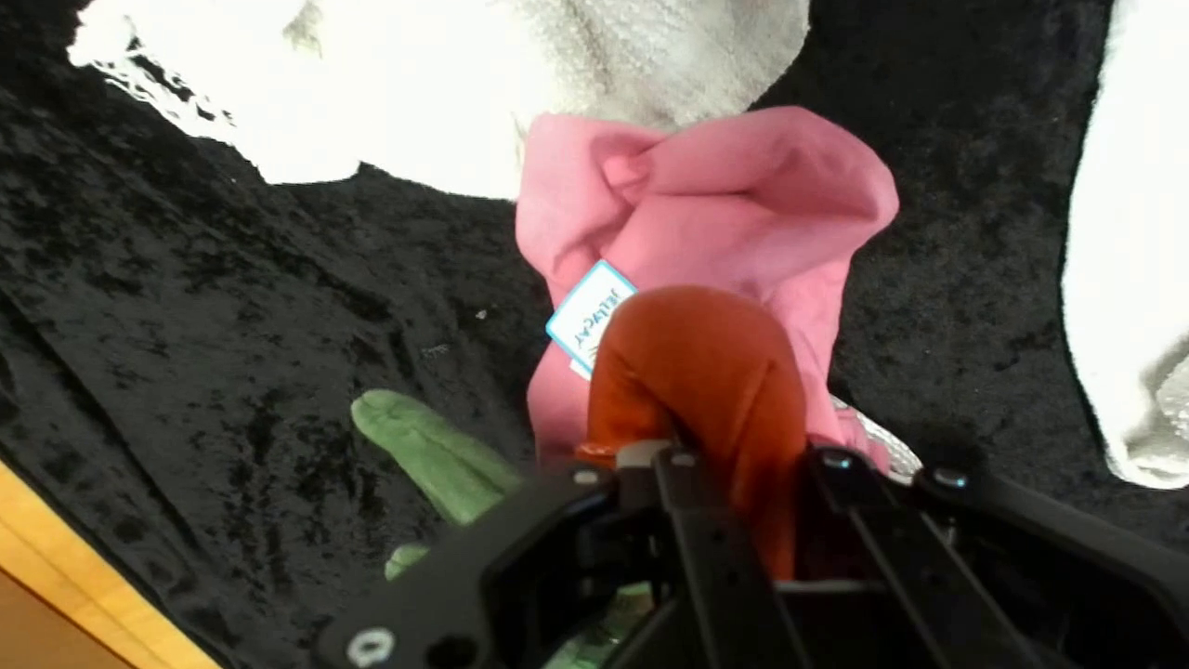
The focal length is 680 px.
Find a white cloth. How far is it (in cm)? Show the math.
Pixel: (406, 86)
Opposite edges: (137, 99), (755, 99)
Apparent span = 755 − 137 = 618 px
Actual span ≈ 24.1 cm
Distance = focal length × actual span / apparent span = 680 × 24.1 / 618 = 26.5 cm
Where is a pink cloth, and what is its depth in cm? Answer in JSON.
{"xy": [737, 205], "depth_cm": 24.7}
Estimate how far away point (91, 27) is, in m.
0.240
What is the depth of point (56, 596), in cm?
40.7
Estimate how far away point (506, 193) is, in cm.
25.3
